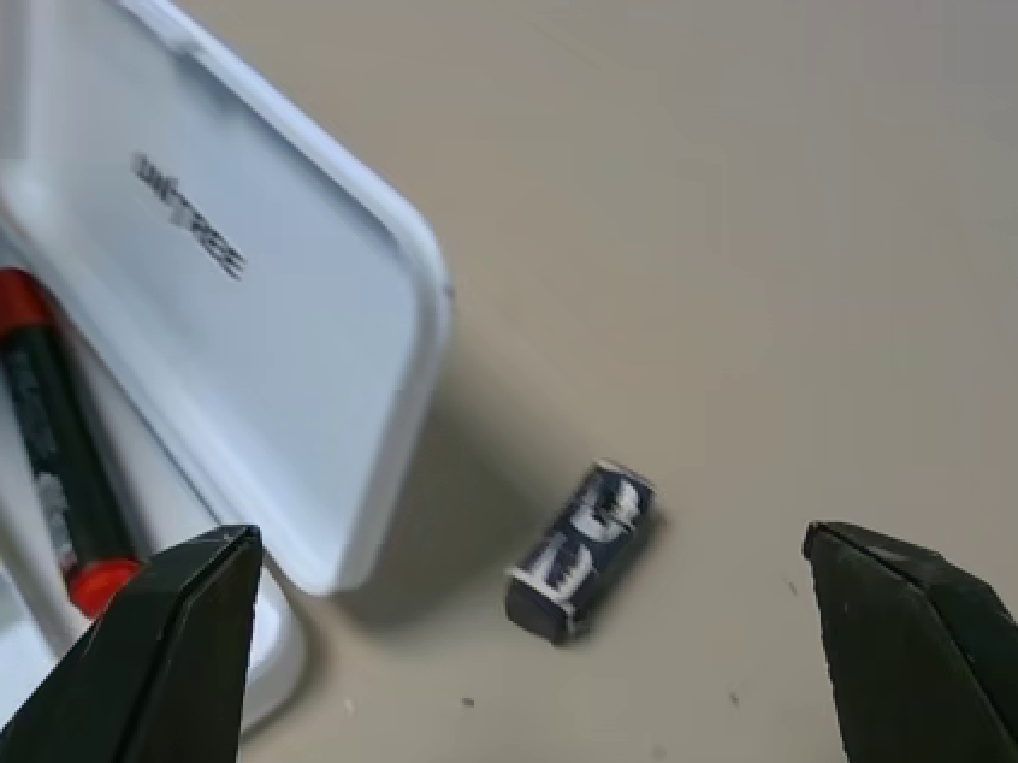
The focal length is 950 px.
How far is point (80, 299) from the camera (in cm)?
27.3
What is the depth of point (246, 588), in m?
0.115
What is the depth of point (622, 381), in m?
0.257
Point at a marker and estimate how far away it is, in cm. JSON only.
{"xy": [92, 540], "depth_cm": 22.1}
